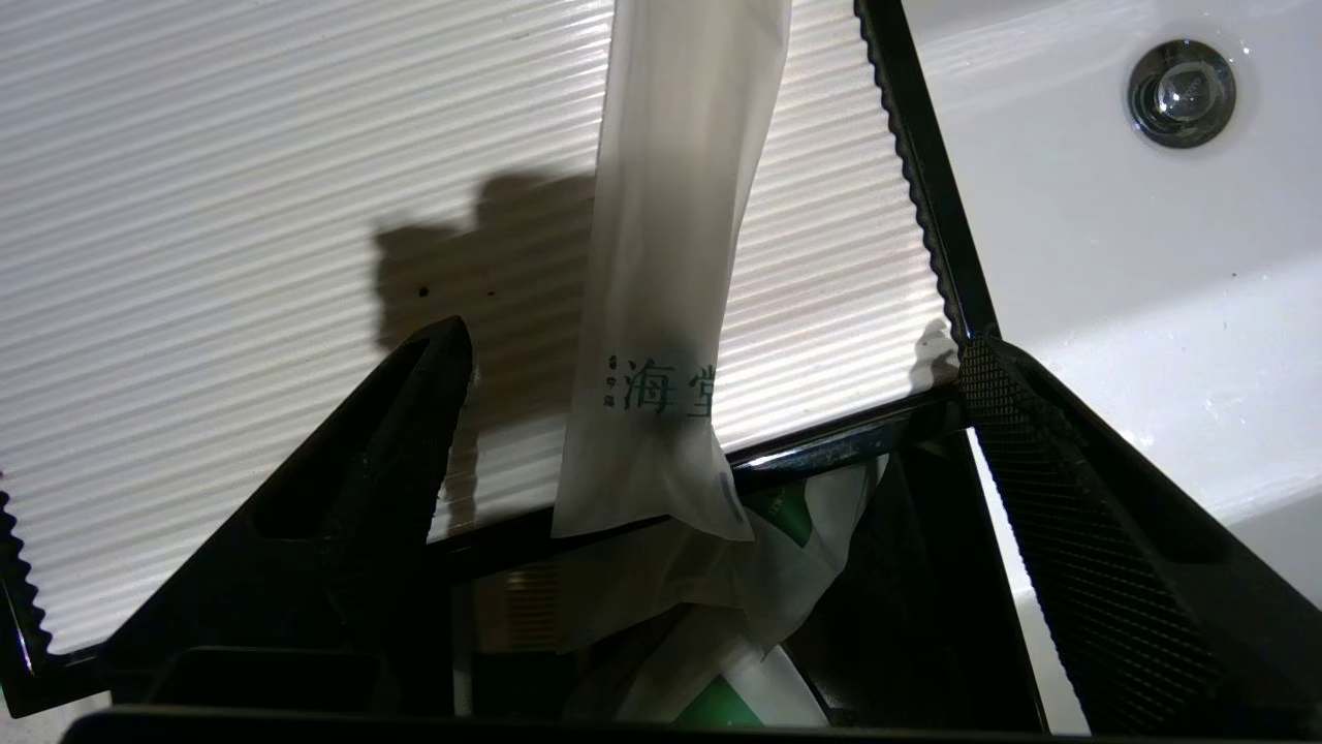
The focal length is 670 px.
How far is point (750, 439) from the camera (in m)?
0.15
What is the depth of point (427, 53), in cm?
14.0
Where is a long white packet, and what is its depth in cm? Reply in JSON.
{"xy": [695, 48], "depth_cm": 14.0}
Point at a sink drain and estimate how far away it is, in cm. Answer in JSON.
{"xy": [1182, 81], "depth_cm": 35.4}
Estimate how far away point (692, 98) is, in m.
0.14
